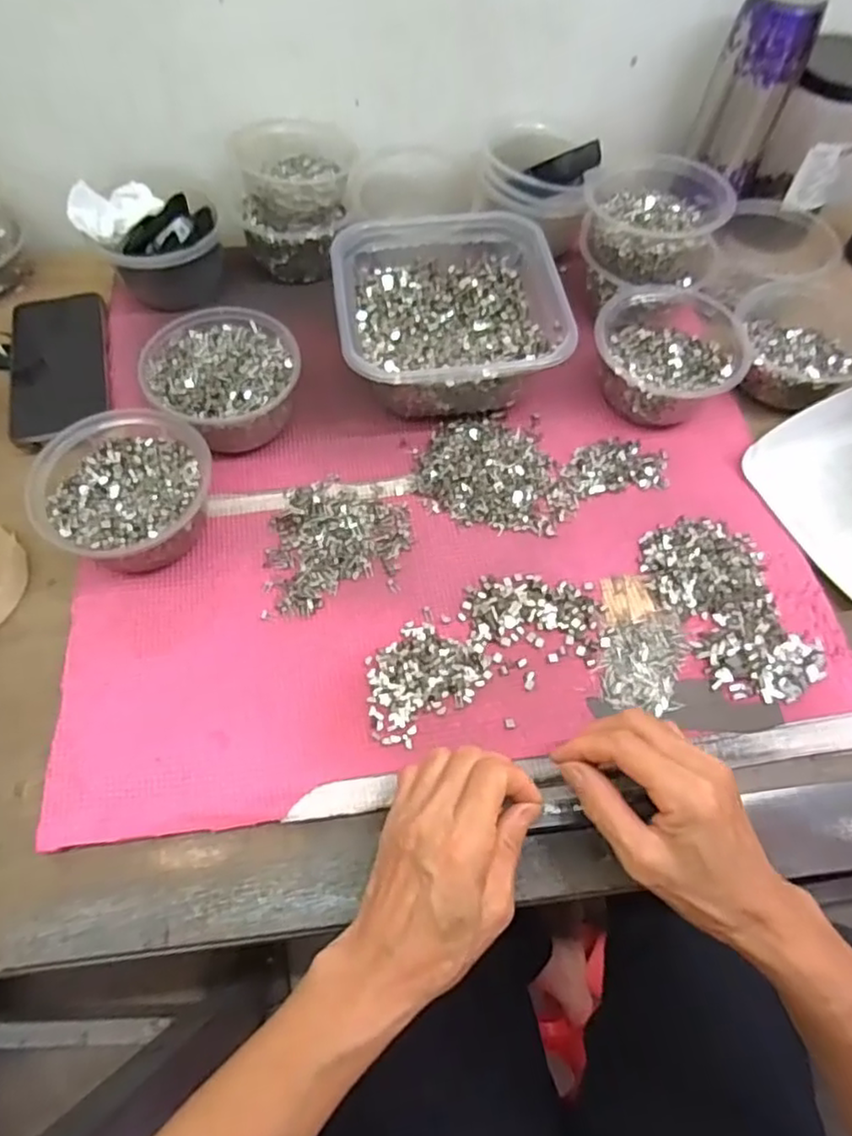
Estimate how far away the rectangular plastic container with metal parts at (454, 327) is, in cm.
54.2
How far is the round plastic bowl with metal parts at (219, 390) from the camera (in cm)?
51.4
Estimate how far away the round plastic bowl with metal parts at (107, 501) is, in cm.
46.4
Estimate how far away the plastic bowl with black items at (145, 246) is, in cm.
57.0
